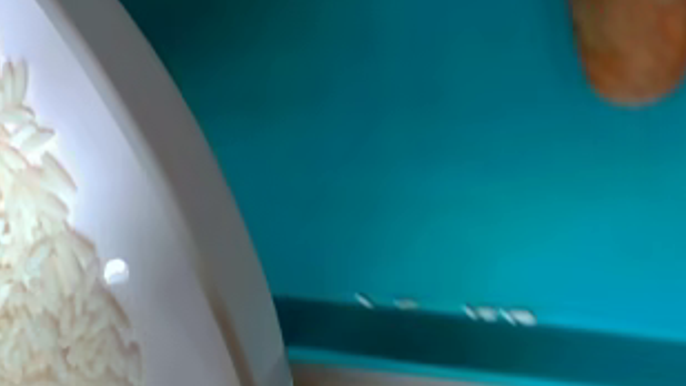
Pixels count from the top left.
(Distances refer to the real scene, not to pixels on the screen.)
line length point (220, 56) to point (631, 209): 13 cm.
viewer distance to point (220, 56): 22 cm.
lens-to-point (631, 209) distance: 21 cm.
sensor-to-point (345, 9) distance: 21 cm.
depth reading for point (225, 23): 22 cm.
estimated depth of point (465, 25): 20 cm.
